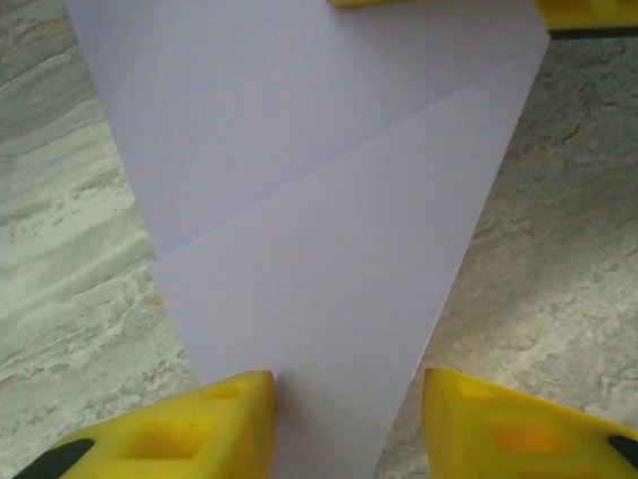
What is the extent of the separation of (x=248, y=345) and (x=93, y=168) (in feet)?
0.211

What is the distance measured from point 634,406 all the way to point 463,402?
6.1 centimetres

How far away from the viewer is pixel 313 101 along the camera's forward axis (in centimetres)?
9.9

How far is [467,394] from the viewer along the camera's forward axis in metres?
0.078

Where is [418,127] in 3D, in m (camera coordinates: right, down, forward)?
(0.020, -0.023, 0.090)

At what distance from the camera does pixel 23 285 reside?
0.123 metres

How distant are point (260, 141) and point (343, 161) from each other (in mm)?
21

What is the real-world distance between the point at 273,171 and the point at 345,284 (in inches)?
1.22

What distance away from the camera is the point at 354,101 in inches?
3.73

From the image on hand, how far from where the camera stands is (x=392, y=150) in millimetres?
93

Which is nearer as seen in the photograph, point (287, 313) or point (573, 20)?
point (573, 20)

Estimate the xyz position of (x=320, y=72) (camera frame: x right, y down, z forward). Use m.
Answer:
(0.000, -0.037, 0.097)

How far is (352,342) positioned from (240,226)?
38 mm

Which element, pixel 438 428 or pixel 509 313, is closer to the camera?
pixel 438 428

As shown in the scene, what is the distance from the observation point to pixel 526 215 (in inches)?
4.27

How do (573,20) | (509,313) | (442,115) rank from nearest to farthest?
(573,20), (442,115), (509,313)

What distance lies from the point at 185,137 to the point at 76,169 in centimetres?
3.4

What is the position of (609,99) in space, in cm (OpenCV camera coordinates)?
(7.3, -3.5, 10.7)

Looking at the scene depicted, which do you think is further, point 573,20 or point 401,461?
point 401,461

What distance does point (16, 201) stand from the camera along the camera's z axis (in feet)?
0.407

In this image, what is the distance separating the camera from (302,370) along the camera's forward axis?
0.102m

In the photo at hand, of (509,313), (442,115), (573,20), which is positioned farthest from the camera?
(509,313)

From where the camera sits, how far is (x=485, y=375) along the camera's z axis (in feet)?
0.355
